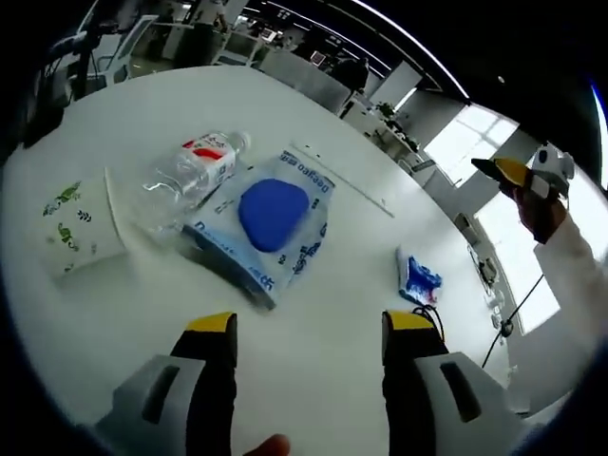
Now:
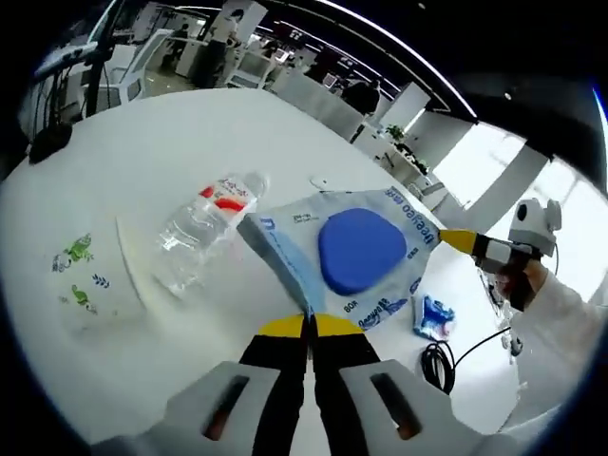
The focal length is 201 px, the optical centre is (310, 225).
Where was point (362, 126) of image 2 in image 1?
[351, 103]
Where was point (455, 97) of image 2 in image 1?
[447, 77]
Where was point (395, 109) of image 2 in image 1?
[385, 87]
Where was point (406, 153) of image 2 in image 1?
[396, 130]
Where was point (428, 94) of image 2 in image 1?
[420, 73]
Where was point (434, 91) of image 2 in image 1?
[426, 71]
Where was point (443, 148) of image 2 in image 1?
[434, 127]
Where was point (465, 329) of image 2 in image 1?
[453, 300]
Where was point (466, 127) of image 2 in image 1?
[458, 108]
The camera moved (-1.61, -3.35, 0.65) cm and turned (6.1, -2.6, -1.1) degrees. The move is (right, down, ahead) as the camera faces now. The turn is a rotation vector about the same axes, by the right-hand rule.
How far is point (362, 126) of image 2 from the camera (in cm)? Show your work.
Same point in image 1: (351, 103)
Lens distortion: too large to triangulate
Estimated depth ≈ 266.1 cm
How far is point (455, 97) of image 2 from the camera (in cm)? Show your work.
Same point in image 1: (447, 77)
Lens distortion: too large to triangulate
Estimated depth ≈ 301.6 cm
